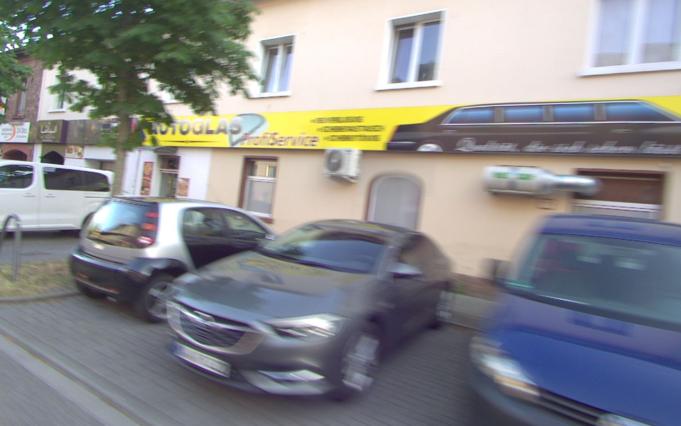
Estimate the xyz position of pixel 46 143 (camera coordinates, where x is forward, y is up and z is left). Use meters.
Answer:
(17.96, 3.14, 13.82)

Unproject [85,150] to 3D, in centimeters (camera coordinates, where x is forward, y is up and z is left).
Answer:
(1662, 264, 1110)

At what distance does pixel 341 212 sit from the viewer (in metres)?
9.93

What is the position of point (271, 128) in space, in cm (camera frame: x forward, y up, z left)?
(1114, 237, 201)

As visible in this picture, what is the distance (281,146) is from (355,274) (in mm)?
7867

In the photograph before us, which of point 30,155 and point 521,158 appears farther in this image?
point 30,155

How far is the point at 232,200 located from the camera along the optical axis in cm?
1194

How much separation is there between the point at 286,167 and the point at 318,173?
1163mm

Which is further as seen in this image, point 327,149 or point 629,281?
point 327,149

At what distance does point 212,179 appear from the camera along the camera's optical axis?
41.1 ft

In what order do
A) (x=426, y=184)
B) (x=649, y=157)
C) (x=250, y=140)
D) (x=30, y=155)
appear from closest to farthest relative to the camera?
(x=649, y=157) < (x=426, y=184) < (x=250, y=140) < (x=30, y=155)

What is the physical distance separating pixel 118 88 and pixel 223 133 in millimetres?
5324

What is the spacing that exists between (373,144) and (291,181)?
2.76 metres

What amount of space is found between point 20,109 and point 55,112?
482 cm

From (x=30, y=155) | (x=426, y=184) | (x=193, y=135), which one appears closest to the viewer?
(x=426, y=184)

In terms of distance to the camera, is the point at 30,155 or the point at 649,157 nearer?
the point at 649,157

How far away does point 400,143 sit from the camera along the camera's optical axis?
9.07 m

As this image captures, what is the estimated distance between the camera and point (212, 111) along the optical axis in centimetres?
750

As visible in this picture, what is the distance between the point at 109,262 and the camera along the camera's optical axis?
453 cm

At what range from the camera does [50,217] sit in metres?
9.63

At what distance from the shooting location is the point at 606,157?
23.5ft

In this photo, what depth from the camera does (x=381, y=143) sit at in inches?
366

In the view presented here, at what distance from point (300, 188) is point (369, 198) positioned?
2.16 metres
